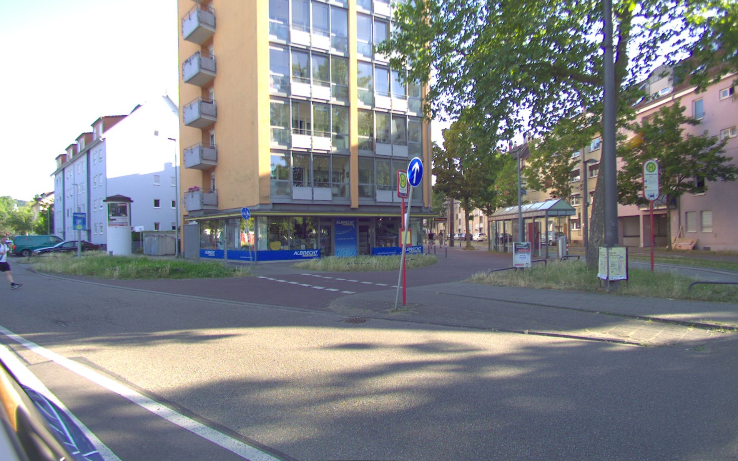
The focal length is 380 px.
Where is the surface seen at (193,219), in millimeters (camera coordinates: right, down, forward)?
(-10700, -598, 24194)

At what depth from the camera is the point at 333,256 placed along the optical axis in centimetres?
2285

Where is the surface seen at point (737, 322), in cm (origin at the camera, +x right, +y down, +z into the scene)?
(630, 152, 646)

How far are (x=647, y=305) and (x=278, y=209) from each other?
16.3 metres

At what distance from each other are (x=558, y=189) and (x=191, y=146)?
3673 cm

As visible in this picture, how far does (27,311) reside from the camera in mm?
8502

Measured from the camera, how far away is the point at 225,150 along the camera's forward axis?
2344cm

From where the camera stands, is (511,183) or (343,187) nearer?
(343,187)

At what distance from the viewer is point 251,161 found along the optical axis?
21.2 meters

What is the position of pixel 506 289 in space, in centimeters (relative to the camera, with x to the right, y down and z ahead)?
(417, 172, 1120)

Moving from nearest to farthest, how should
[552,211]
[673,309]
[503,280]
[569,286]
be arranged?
[673,309] → [569,286] → [503,280] → [552,211]

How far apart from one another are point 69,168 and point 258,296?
6344 centimetres

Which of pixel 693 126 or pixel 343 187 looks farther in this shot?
pixel 693 126

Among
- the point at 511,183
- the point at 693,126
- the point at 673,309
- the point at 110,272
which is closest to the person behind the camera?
the point at 673,309

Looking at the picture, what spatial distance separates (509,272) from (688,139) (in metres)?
22.8

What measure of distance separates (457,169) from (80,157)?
4934cm

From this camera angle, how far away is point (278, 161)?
21.7 metres

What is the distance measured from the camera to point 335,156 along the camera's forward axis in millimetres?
21656

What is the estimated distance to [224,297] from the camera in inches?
414

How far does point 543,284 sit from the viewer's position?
37.9ft

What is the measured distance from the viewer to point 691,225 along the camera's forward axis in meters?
29.5

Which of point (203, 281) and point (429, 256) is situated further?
point (429, 256)

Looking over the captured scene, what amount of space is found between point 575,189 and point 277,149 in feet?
123
